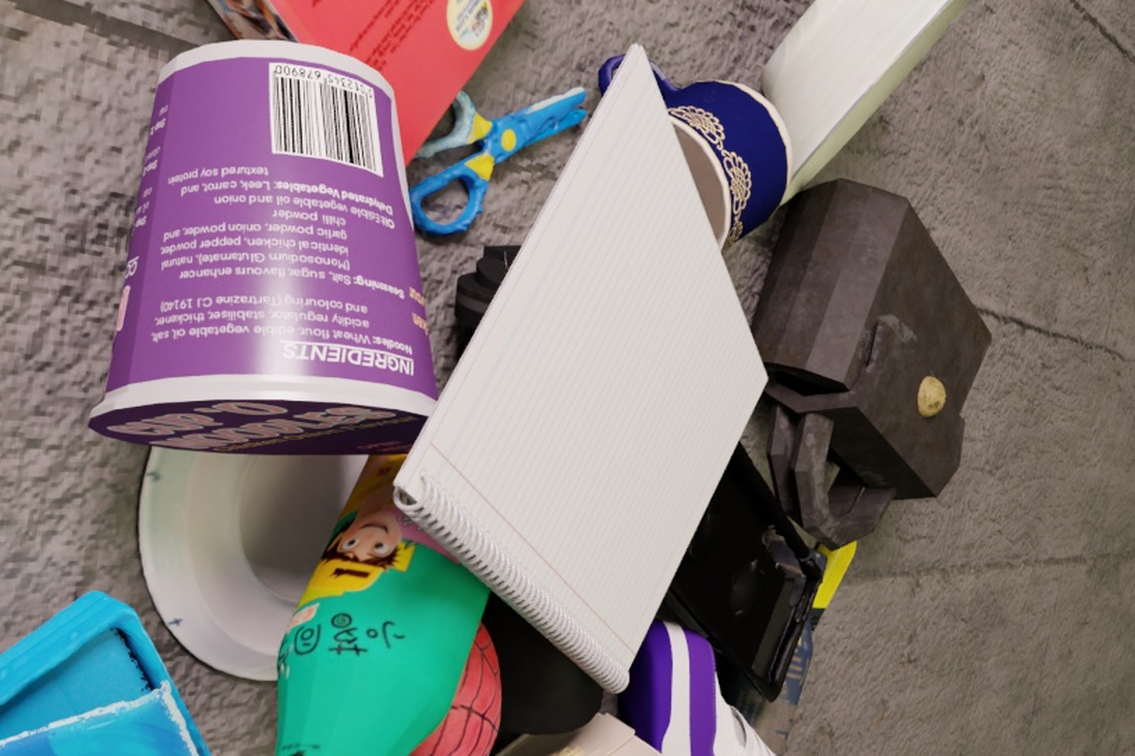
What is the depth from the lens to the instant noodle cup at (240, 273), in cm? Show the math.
Opposite edges: (261, 41), (261, 454)
Real span across the line of sight ≈ 14.6 cm
Apparent span = 454 − 41 = 413 px
Focal length ≈ 1280 px
Distance = focal length × real span ÷ apparent span = 1280 × 14.6 ÷ 413 = 45.2 cm
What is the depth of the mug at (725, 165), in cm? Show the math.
Opposite edges: (652, 63), (723, 249)
Real span across the line of sight ≈ 10.1 cm
Apparent span = √((723 − 652)² + (249 − 63)²) = 199 px
Distance = focal length × real span ÷ apparent span = 1280 × 10.1 ÷ 199 = 65.0 cm
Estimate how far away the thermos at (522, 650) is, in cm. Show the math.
Opposite edges: (500, 244), (553, 734)
Real span across the line of sight ≈ 23.3 cm
Apparent span = √((553 − 500)² + (734 − 244)²) = 493 px
Distance = focal length × real span ÷ apparent span = 1280 × 23.3 ÷ 493 = 60.5 cm
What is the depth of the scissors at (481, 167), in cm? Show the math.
Opposite edges: (424, 232), (579, 87)
Real span across the line of sight ≈ 9.8 cm
Apparent span = √((579 − 424)² + (232 − 87)²) = 212 px
Distance = focal length × real span ÷ apparent span = 1280 × 9.8 ÷ 212 = 59.2 cm
